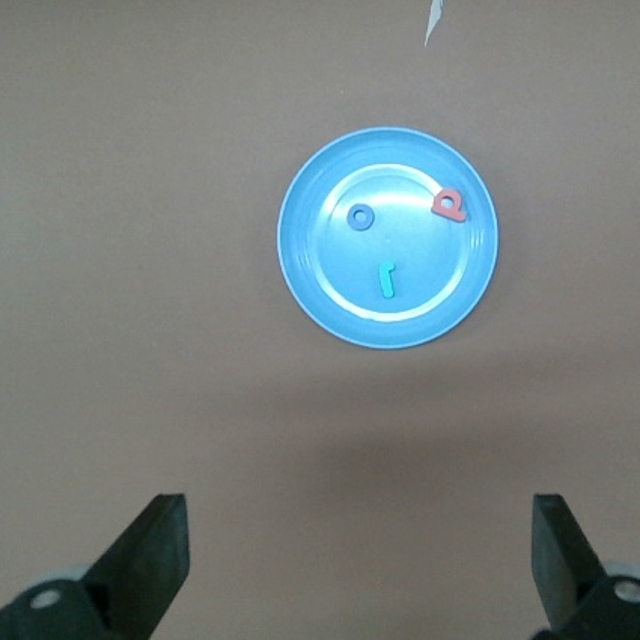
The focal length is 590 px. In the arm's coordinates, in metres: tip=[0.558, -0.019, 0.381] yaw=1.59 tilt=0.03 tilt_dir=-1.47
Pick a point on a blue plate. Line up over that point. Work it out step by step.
Blue plate: at (389, 225)
Where the gripper would land: (401, 315)
Offset right in the picture ≈ -0.009 m
Offset up in the picture ≈ 0.083 m
Picture right, in the arm's axes = (cos(yaw), sin(yaw)) = (cos(1.59), sin(1.59)) = (-0.019, 1.000)
Picture up, in the arm's axes = (-sin(yaw), cos(yaw)) = (-1.000, -0.019)
Move = offset right × picture right + offset up × picture up = -0.009 × (-0.019, 1.000) + 0.083 × (-1.000, -0.019) = (-0.083, -0.011) m
Goal = tip + move = (0.558, -0.019) + (-0.083, -0.011) = (0.475, -0.030) m
Distance to move = √((-0.083)² + (-0.011)²) = 0.084 m
Already lined up (within 0.02 m)? 0.084 ≥ 0.02, so no
